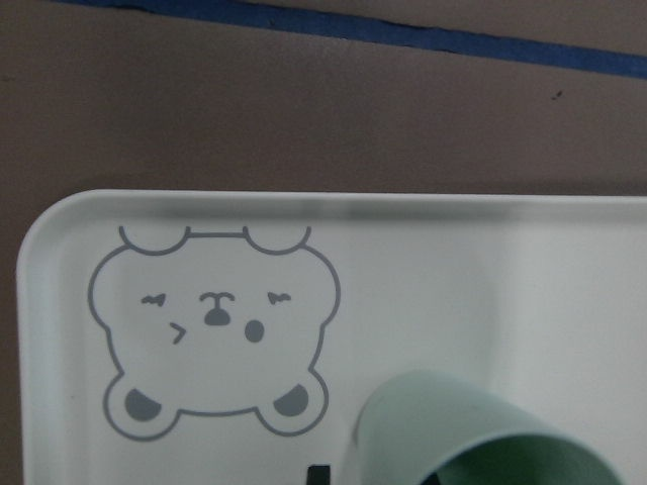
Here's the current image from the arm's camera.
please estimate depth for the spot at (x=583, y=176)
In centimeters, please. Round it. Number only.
21
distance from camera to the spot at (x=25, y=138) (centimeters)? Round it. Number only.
19
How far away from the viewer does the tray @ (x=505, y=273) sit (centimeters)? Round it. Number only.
21
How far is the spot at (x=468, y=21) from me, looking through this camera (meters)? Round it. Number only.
0.20
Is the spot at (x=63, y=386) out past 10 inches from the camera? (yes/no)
no
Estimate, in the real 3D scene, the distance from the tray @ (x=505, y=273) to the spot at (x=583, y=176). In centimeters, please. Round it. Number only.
6
